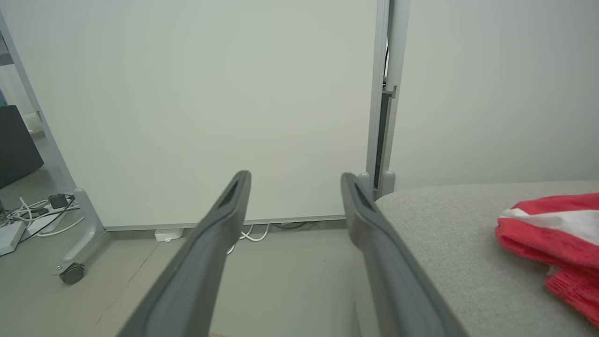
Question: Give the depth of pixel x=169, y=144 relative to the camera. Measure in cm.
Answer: It's 68.0 cm away.

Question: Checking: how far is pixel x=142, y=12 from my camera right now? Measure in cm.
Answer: Pixel x=142, y=12 sits about 53.5 cm away.

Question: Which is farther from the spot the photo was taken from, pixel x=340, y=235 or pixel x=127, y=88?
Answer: I'd go with pixel x=340, y=235.

